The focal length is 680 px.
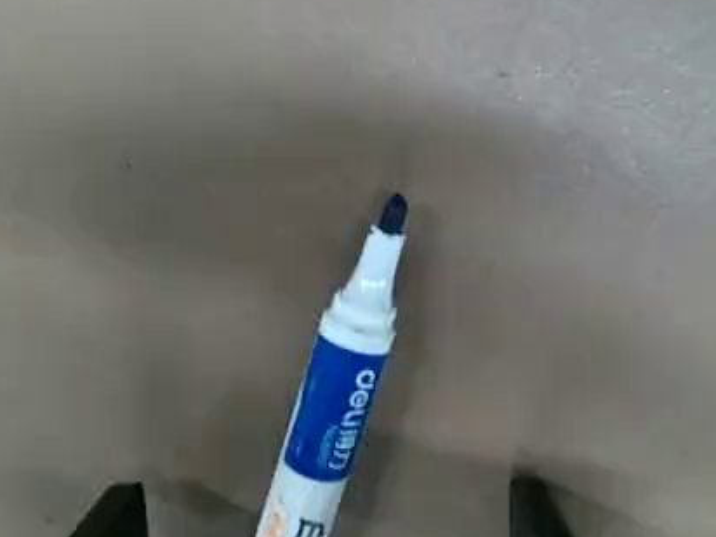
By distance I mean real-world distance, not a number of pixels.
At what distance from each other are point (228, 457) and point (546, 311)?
76mm

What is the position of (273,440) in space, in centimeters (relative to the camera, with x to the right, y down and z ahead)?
(-1.8, 3.8, 14.8)

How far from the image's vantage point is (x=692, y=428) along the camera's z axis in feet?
0.45

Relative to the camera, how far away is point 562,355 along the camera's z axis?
0.448 feet

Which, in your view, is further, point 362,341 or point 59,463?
point 59,463

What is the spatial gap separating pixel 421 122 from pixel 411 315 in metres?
0.04

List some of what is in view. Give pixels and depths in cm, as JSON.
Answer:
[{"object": "uncapped blue-tipped marker", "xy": [336, 391], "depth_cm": 13.3}]

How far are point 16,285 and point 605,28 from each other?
5.23 inches

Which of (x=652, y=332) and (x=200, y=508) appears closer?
(x=652, y=332)

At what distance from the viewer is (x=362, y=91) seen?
131 mm

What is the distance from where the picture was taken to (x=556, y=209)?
13.1 centimetres

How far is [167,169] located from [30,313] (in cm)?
4.6

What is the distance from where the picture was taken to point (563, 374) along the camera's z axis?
0.450ft

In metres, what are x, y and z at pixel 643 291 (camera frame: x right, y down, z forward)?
(0.057, 0.004, 0.132)

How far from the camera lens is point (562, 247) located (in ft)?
0.43

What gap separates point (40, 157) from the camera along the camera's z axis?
0.465ft

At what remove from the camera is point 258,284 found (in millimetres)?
141
